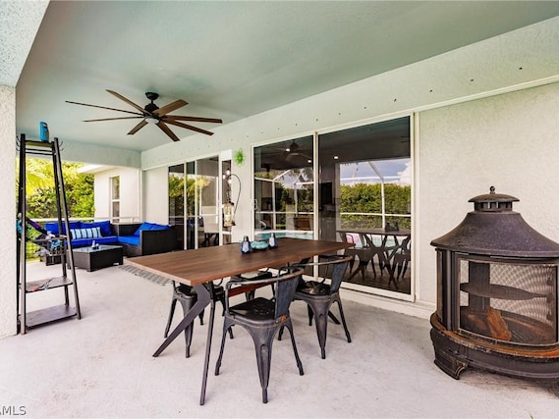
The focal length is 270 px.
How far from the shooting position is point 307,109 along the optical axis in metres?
4.10

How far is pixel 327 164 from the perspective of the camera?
399cm

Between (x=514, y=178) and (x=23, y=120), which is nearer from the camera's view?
(x=514, y=178)

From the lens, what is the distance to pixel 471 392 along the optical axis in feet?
6.00

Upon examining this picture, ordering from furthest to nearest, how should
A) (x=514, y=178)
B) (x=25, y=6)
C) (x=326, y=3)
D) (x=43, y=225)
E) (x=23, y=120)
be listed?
1. (x=43, y=225)
2. (x=23, y=120)
3. (x=514, y=178)
4. (x=326, y=3)
5. (x=25, y=6)

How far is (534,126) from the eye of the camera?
98.7 inches

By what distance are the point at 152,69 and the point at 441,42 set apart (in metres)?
3.06

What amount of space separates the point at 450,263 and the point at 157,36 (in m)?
3.15

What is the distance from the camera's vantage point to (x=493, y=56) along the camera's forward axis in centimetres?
268

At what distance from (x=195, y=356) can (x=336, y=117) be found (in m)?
3.27

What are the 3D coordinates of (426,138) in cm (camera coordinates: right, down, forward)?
(161, -78, 307)

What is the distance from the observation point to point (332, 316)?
273cm

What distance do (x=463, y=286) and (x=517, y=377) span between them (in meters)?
0.58

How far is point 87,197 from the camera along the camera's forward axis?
1117 cm

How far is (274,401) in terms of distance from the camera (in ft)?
5.56

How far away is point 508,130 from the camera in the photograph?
2.63m

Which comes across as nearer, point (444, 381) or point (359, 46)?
point (444, 381)

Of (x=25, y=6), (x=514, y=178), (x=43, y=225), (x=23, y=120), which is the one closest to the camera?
(x=25, y=6)

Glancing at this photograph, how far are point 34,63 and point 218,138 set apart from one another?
3.00 m

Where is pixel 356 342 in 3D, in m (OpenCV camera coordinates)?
(0.68, 1.19, 2.46)

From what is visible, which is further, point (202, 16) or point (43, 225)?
point (43, 225)

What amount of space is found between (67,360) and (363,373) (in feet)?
7.49

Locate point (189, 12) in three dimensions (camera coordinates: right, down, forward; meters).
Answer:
(-0.74, -1.61, 2.21)
